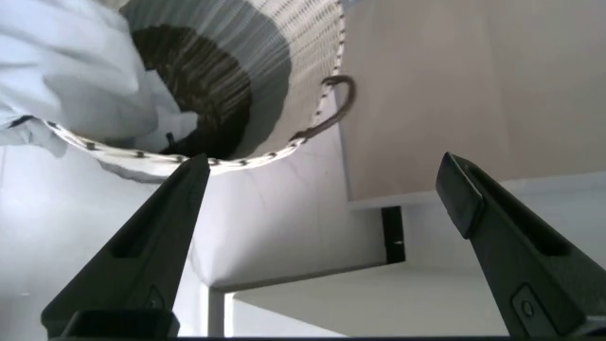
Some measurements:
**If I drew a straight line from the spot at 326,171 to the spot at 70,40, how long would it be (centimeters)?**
Around 87.1 centimeters.

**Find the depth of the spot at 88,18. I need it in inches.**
Somewhere near 12.9 inches.

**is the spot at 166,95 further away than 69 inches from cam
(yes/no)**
no

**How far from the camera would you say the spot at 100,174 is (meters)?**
It's 0.661 meters away.

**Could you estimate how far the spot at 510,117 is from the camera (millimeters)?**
Close to 832 millimeters.

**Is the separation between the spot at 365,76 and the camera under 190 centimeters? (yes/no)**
yes

